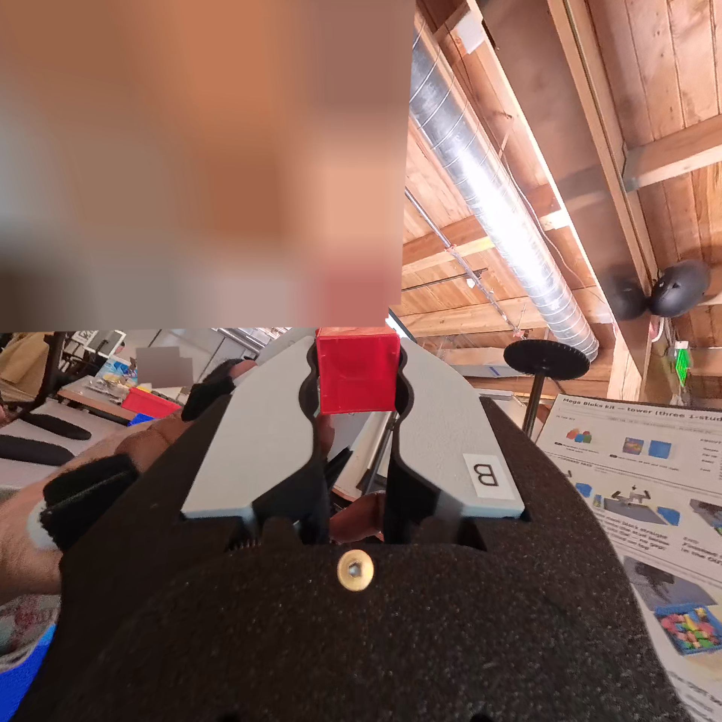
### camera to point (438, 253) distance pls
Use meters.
2.929

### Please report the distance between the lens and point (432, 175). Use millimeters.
2635

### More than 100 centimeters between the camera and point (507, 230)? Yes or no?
Yes

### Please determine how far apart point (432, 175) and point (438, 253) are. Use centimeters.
66.2

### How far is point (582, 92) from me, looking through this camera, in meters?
1.473

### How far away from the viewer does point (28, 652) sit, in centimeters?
19.4

